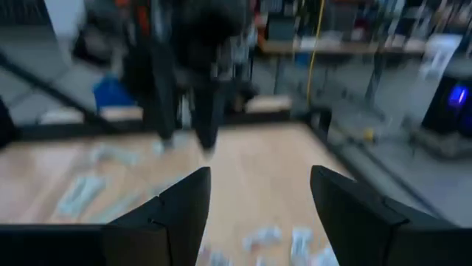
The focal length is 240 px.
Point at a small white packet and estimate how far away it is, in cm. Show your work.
Pixel: (268, 236)
Edge pixels: (243, 243), (280, 231)
Apparent span = √((280 - 243)² + (243 - 231)²) = 39 px
Physical span ≈ 6.0 cm
Depth = focal length · physical span / apparent span = 240 · 6.0 / 39 = 36.9 cm
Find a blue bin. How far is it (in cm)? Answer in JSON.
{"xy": [112, 96], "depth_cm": 207.8}
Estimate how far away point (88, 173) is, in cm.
46.5
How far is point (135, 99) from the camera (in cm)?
20.9
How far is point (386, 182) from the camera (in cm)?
173.5
